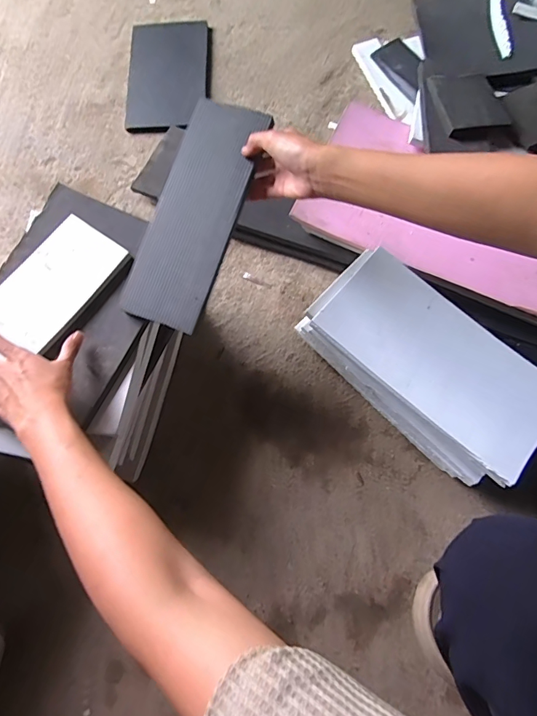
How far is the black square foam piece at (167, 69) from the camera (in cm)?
80.8
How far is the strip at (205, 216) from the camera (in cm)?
47.9
